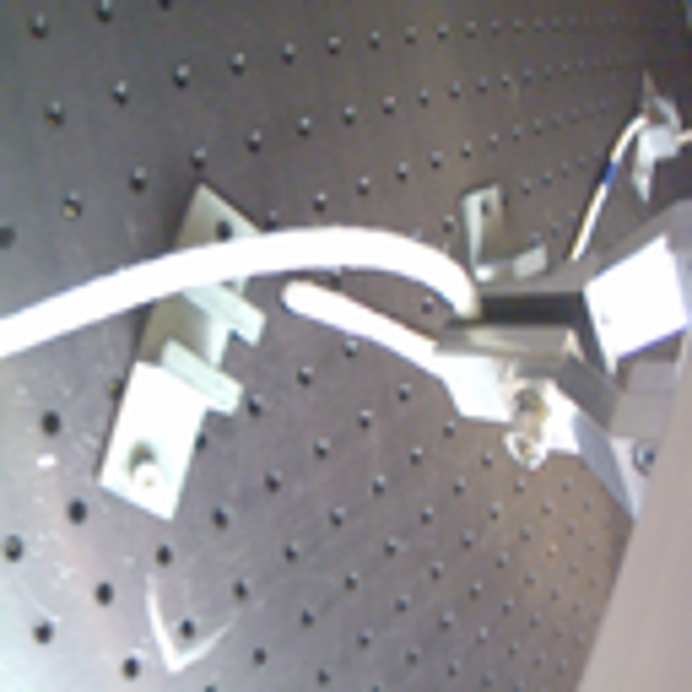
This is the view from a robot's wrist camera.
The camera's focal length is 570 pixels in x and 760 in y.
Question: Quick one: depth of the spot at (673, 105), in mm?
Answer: 439

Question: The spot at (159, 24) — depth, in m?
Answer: 0.195

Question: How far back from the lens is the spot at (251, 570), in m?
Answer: 0.219

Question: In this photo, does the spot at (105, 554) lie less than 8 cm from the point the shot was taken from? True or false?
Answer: False.

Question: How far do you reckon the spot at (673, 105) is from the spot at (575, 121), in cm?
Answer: 15.9

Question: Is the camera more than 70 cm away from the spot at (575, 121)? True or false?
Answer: False.

